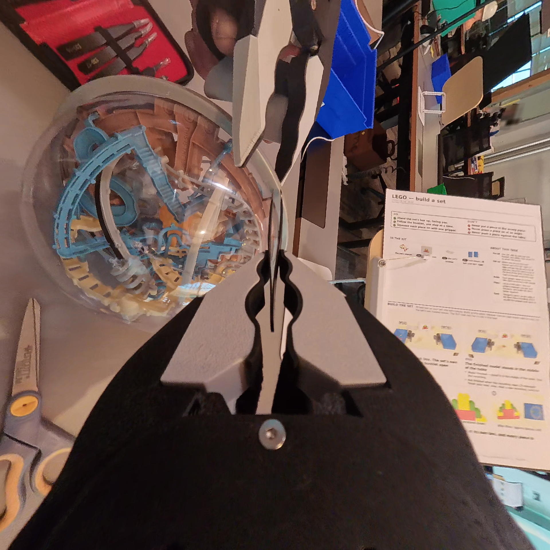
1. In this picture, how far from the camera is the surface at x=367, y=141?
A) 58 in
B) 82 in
B) 82 in
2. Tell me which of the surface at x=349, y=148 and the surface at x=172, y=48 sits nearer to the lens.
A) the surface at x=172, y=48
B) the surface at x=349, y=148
A) the surface at x=172, y=48
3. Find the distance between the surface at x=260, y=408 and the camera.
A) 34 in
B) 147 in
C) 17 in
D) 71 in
C) 17 in
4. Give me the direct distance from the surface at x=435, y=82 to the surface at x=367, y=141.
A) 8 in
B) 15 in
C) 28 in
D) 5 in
C) 28 in
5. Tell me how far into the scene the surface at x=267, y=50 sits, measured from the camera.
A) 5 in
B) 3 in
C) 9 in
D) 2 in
A) 5 in
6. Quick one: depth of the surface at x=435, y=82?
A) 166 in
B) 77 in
B) 77 in
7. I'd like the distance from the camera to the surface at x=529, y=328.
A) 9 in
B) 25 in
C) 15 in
C) 15 in
